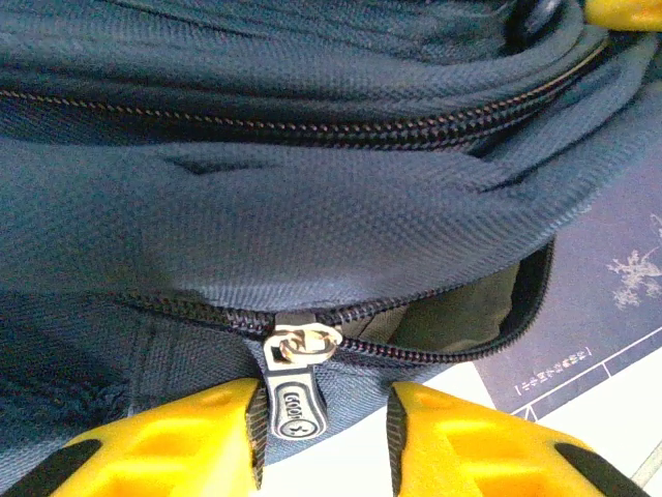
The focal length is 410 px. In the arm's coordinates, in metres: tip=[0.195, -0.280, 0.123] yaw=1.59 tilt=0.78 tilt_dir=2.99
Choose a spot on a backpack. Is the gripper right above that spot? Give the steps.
Backpack: at (310, 228)
Where the gripper would land: (327, 400)
Gap right in the picture ≈ -0.009 m
Gap up in the picture ≈ 0.027 m
Picture right, in the arm's axes = (cos(yaw), sin(yaw)) = (cos(1.59), sin(1.59)) = (-0.019, 1.000)
Picture up, in the arm's axes = (-sin(yaw), cos(yaw)) = (-1.000, -0.019)
Move = gap right × picture right + gap up × picture up = -0.009 × (-0.019, 1.000) + 0.027 × (-1.000, -0.019) = (-0.027, -0.010) m
Target = tip + move = (0.195, -0.280) + (-0.027, -0.010) = (0.168, -0.290) m
Length of the move = √((-0.027)² + (-0.010)²) = 0.029 m
Lined up (within 0.02 m)? 0.029 ≥ 0.02, so no
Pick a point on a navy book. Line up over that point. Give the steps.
Navy book: at (605, 316)
Where the gripper would land: (327, 400)
Gap right in the picture ≈ 0.173 m
Gap up in the picture ≈ 0.039 m
Picture right, in the arm's axes = (cos(yaw), sin(yaw)) = (cos(1.59), sin(1.59)) = (-0.019, 1.000)
Picture up, in the arm's axes = (-sin(yaw), cos(yaw)) = (-1.000, -0.019)
Move = gap right × picture right + gap up × picture up = 0.173 × (-0.019, 1.000) + 0.039 × (-1.000, -0.019) = (-0.042, 0.172) m
Target = tip + move = (0.195, -0.280) + (-0.042, 0.172) = (0.153, -0.108) m
Length of the move = √((-0.042)² + 0.172²) = 0.177 m
Already lined up (within 0.02 m)? 0.177 ≥ 0.02, so no
